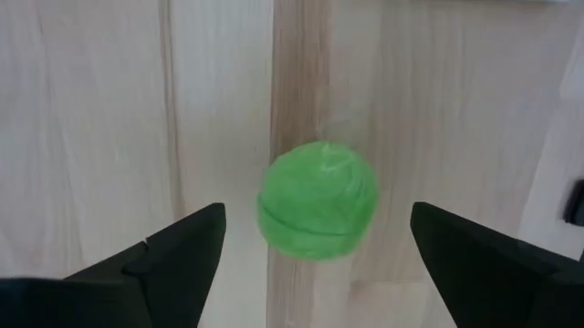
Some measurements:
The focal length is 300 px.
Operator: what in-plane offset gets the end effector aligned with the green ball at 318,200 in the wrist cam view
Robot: left: 2 mm; up: 8 mm
